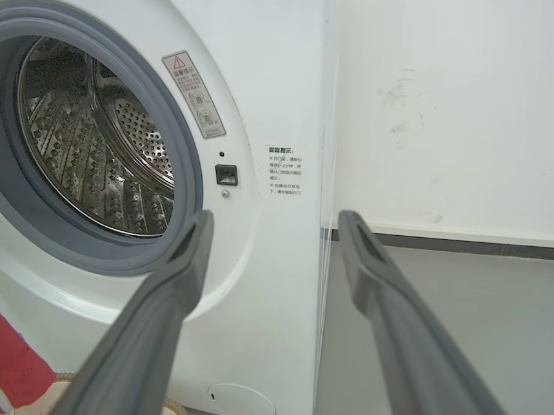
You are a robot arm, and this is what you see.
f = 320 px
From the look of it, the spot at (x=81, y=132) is 70.7 centimetres from the camera.
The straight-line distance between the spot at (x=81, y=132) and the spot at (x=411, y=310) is 81.8 centimetres.
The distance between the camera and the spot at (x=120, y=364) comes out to 6.2 centimetres.
